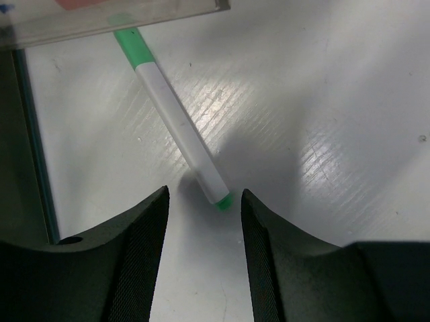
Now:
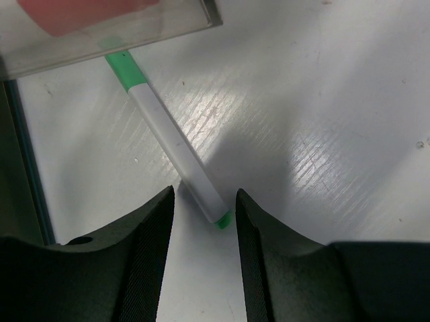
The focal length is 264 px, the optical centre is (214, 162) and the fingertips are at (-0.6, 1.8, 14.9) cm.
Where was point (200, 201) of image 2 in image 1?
[203, 184]
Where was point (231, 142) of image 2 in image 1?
[234, 126]
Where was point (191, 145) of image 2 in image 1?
[195, 127]
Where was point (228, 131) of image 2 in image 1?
[232, 115]
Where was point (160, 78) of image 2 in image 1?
[168, 58]
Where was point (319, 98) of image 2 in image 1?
[325, 88]
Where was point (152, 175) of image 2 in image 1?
[155, 155]
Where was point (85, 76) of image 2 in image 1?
[93, 53]
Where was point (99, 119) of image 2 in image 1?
[105, 96]
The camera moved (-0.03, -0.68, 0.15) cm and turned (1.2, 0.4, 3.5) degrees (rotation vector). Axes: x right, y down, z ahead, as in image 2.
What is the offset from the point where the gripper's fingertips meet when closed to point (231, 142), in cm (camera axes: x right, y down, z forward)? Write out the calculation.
Same point in image 1: (234, 126)
Lens distortion: small, but the point shifts too little to triangulate reliably
Depth by eye ≈ 14.7 cm
Right of the camera = (x - centre x) · depth / focal length = (231 - 214) · 14.7 / 264 = 0.9 cm
Down from the camera = (y - centre y) · depth / focal length = (142 - 162) · 14.7 / 264 = -1.1 cm
Offset = (right, down, depth) - fingertips = (0.9, -1.1, 14.7) - (-0.6, 1.8, 14.9) = (1.5, -2.9, -0.2) cm
Is that point where the fingertips would close? no
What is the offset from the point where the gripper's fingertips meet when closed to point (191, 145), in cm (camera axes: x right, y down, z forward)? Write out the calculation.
Same point in image 1: (195, 127)
Lens distortion: small
Without the rotation = (195, 127) rotated by (-1.2, -0.4, -3.5) degrees = (191, 134)
Disparity in y = 134 - 145 = -11 px
Pixels from centre = 134 - 162 = -28 px
Depth = (focal length · move down - pixels from centre · move ahead) / disparity = (264 · (-0.68) - (-28) · 0.15) / (-11) = (-179.52 - (-4.2)) / (-11) = -175.32 / (-11) = 15.9 cm
Right of the camera = (x - centre x) · depth / focal length = (191 - 214) · 15.9 / 264 = -1.4 cm
Down from the camera = (y - centre y) · depth / focal length = (145 - 162) · 15.9 / 264 = -1.0 cm
Offset = (right, down, depth) - fingertips = (-1.4, -1.0, 15.9) - (-0.6, 1.8, 14.9) = (-0.8, -2.8, 1.0) cm
Is that point where the fingertips would close? no
